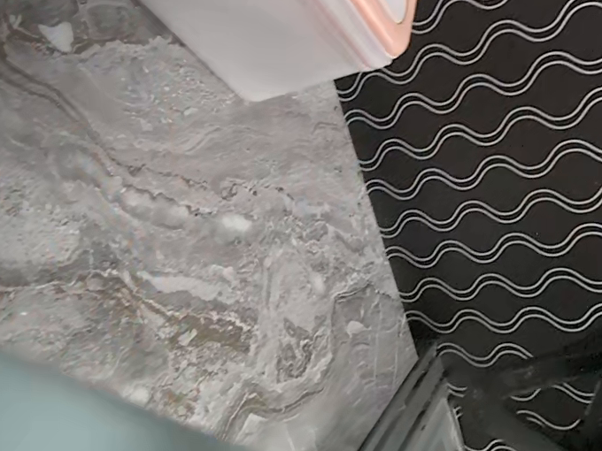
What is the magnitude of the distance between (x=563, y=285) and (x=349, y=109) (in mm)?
304

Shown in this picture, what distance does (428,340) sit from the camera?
72.9 centimetres

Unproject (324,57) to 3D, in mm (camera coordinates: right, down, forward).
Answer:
(19, -115, 428)

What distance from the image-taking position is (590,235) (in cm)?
56.4

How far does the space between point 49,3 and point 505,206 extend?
0.446 metres

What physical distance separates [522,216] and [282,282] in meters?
0.265

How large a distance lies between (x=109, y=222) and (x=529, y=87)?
39.6 centimetres

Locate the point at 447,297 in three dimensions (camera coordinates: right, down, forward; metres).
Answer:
(0.177, 0.079, 0.692)

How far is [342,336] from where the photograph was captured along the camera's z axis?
0.582m

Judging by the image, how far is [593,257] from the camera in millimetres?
569

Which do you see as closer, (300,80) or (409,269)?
(300,80)

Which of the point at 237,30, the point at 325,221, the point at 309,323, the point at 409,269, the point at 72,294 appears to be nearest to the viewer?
the point at 72,294

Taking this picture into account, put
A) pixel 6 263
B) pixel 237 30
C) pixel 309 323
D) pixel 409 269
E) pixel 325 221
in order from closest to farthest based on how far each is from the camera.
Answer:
pixel 6 263
pixel 237 30
pixel 309 323
pixel 325 221
pixel 409 269

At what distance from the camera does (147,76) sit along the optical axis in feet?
1.445

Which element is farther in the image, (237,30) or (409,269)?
(409,269)

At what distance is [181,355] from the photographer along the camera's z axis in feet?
1.419

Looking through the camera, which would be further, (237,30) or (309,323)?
(309,323)

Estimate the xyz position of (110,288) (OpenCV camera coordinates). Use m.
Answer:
(-0.116, 0.036, 0.396)

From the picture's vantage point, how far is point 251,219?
50.5 cm

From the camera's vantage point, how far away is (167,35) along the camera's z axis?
460 mm

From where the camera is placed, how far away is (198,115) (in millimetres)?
473

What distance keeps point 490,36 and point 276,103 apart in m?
0.220

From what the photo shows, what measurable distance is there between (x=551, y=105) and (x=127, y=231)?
396mm
